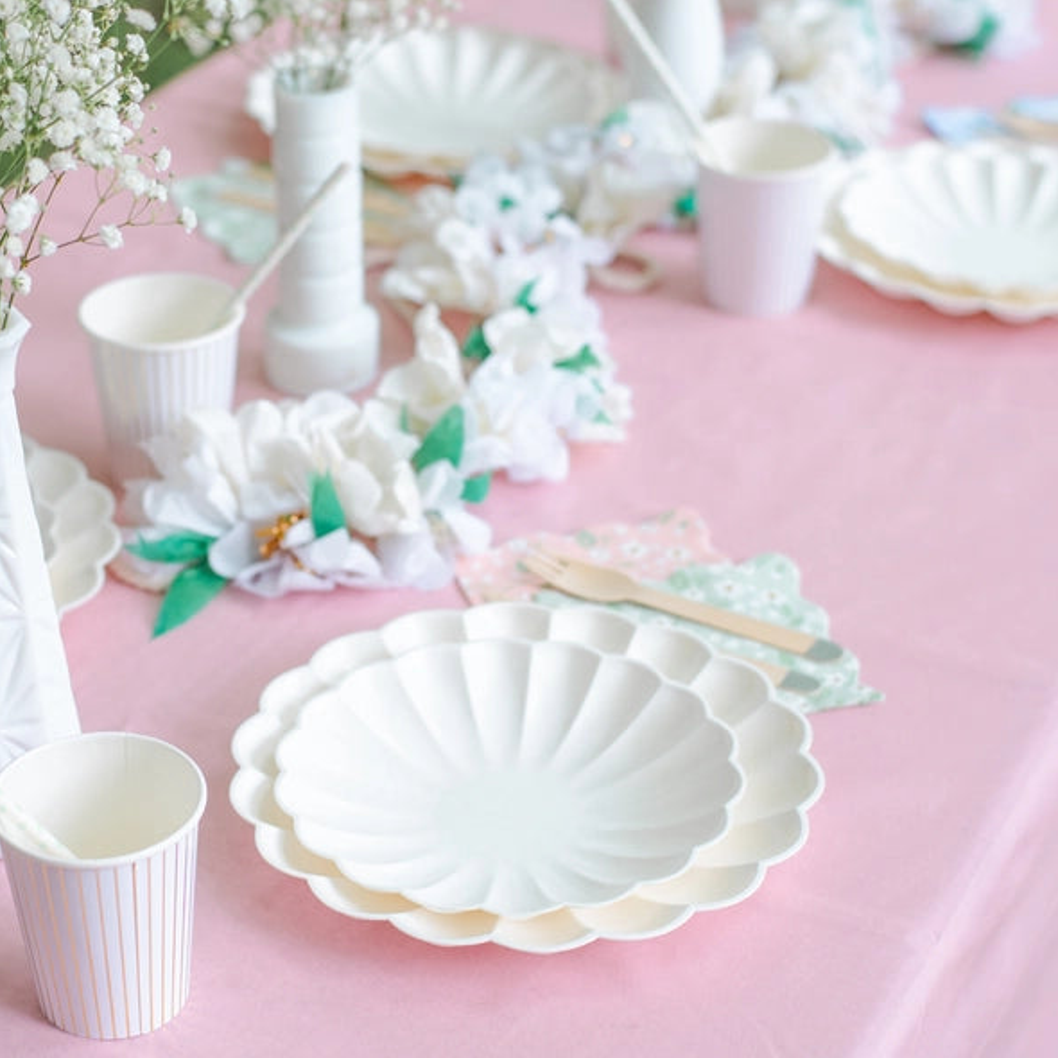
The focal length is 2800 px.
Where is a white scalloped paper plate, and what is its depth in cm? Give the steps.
Pixel: (569, 926)
Edge pixels: (241, 770), (822, 786)
Size in the image = sqrt((822 - 241)**2 + (786 - 770)**2) = 581 px
Actual size ~ 23.7 cm
Depth = focal length * actual size / size in the image = 2800 * 23.7 / 581 = 114.2 cm
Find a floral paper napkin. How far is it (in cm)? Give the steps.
Pixel: (684, 574)
Edge pixels: (465, 556), (881, 696)
Size in the image = sqrt((881 - 465)**2 + (696 - 556)**2) = 439 px
Actual size ~ 20.3 cm
Depth = focal length * actual size / size in the image = 2800 * 20.3 / 439 = 129.5 cm
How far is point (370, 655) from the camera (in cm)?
121.7
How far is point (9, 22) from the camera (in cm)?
102.8
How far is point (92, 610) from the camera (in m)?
1.285
